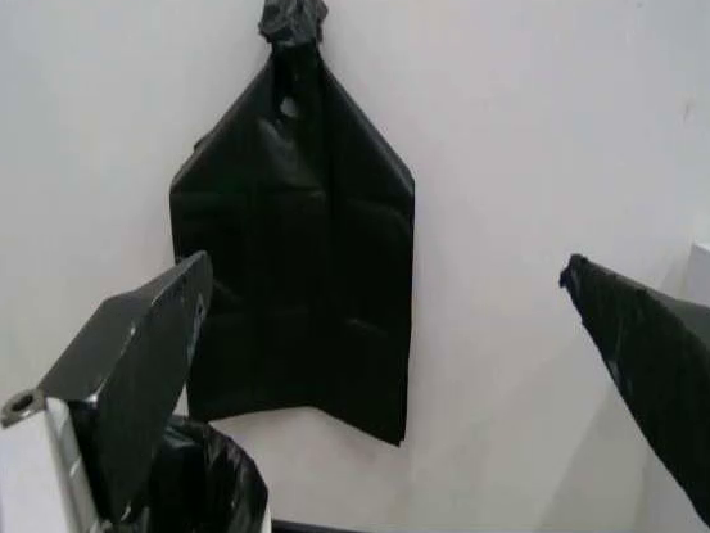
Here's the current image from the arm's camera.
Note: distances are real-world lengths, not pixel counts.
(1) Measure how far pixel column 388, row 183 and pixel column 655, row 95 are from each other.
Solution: 0.31 meters
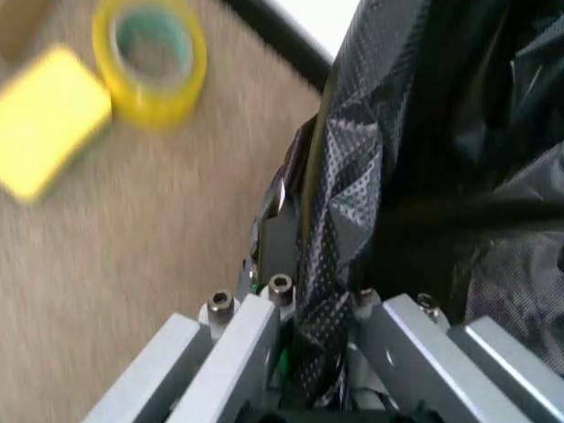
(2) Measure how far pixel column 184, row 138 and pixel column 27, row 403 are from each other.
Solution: 0.24 meters
